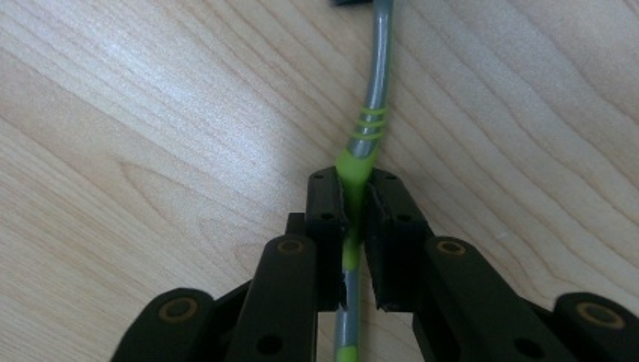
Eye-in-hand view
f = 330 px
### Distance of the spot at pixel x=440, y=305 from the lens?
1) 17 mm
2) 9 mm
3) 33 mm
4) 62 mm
4)

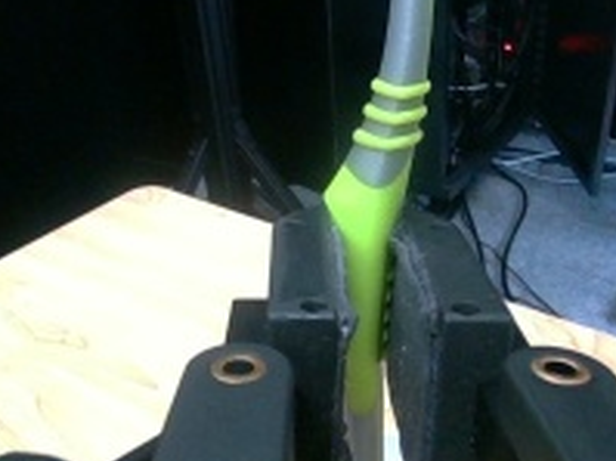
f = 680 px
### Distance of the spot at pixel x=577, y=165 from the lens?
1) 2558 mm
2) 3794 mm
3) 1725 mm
3)

